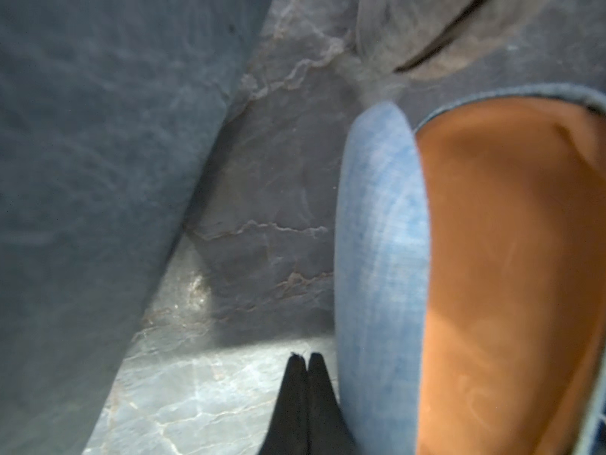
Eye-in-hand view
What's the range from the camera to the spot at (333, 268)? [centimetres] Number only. 10.7
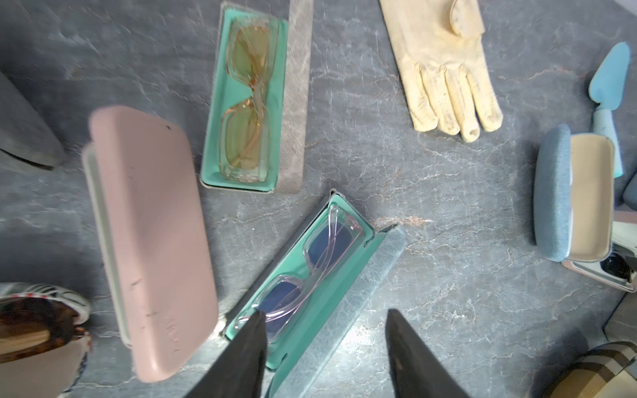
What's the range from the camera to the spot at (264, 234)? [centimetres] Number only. 22.6
